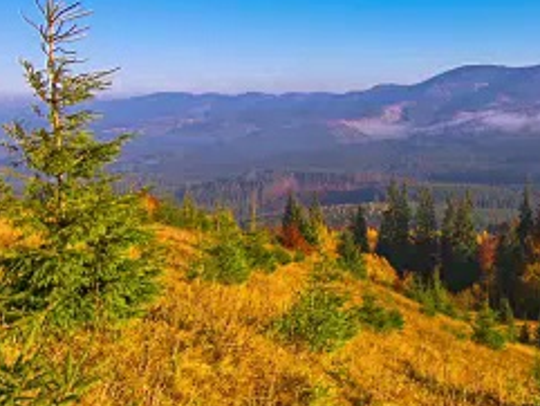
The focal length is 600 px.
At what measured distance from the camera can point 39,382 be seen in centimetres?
430

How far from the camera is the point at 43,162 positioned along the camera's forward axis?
9.45 meters

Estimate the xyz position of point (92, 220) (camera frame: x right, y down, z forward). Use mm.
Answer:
(-2342, 326, 9307)

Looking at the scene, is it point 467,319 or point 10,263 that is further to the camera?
point 467,319

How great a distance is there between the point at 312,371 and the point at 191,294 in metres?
5.58

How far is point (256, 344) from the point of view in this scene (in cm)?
1217

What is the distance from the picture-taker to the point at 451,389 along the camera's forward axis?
12.5 m

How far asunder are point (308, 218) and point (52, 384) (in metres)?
57.7

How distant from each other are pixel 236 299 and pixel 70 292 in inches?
322

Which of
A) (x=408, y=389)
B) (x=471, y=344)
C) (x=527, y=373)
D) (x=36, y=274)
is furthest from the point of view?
(x=471, y=344)

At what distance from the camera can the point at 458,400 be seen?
11687mm

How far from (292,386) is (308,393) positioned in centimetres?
35

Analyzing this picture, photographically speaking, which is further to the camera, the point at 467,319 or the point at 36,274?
the point at 467,319

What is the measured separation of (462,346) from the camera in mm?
26001

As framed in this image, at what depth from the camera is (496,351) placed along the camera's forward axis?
28.0 meters

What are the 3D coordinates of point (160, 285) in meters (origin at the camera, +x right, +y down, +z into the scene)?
(-1.64, 1.39, 10.21)

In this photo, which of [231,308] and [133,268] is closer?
[133,268]

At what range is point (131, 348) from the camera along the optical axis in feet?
33.6

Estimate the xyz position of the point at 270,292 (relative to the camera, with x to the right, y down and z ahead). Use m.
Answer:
(0.12, 2.96, 19.70)

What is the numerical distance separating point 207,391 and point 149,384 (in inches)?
36.9

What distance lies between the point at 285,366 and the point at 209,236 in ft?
60.3

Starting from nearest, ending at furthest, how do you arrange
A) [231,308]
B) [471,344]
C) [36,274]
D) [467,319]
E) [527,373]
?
1. [36,274]
2. [231,308]
3. [527,373]
4. [471,344]
5. [467,319]

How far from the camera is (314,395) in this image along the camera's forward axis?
9.83 m
